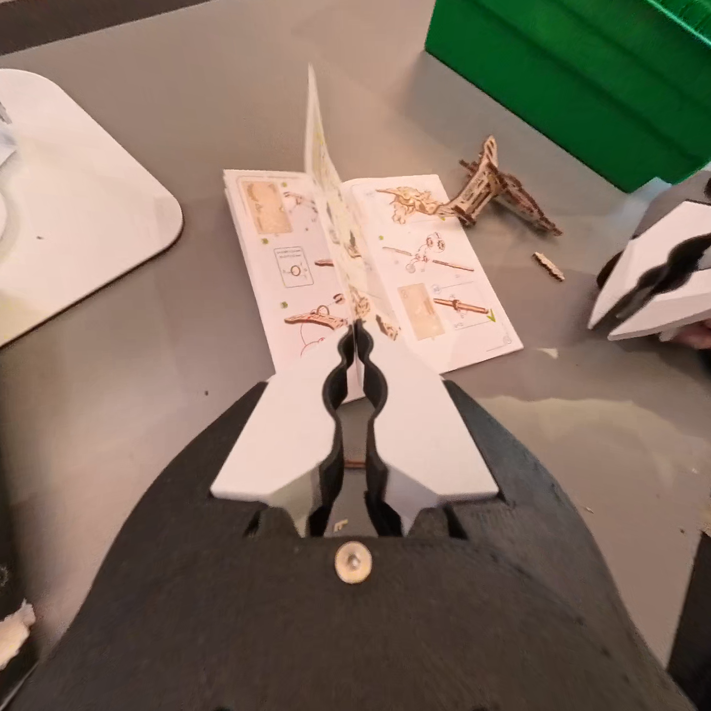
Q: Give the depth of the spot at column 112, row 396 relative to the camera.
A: It's 6.2 in away.
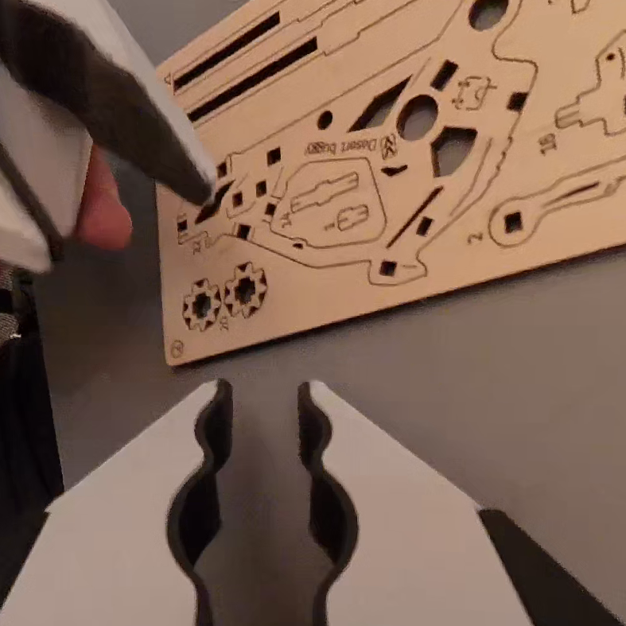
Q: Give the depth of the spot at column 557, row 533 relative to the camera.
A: It's 4.7 in away.
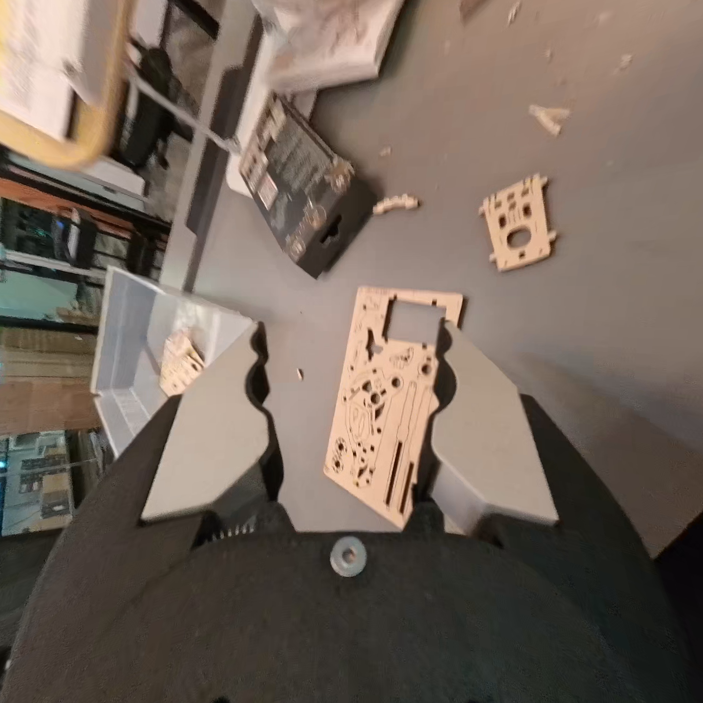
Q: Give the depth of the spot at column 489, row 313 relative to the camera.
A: It's 7.2 in away.
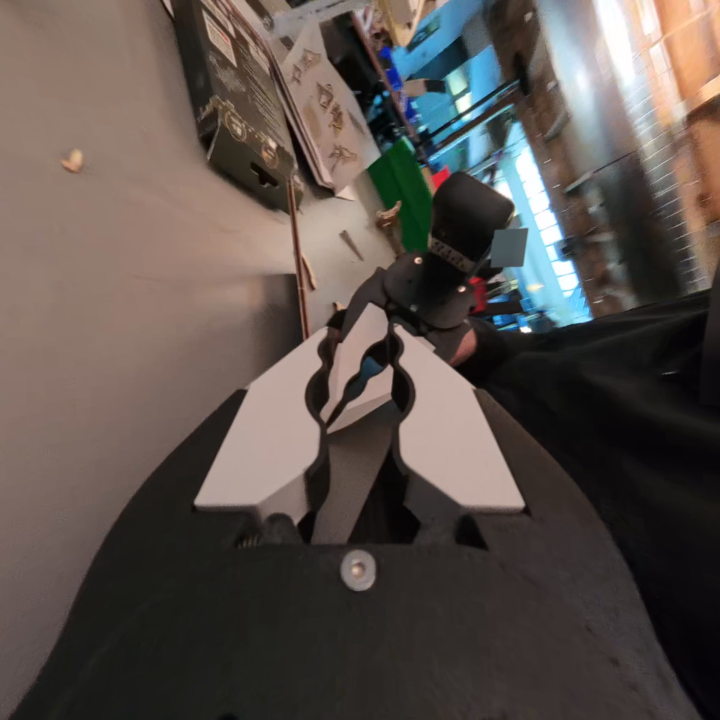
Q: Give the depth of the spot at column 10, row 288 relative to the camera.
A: It's 4.1 in away.
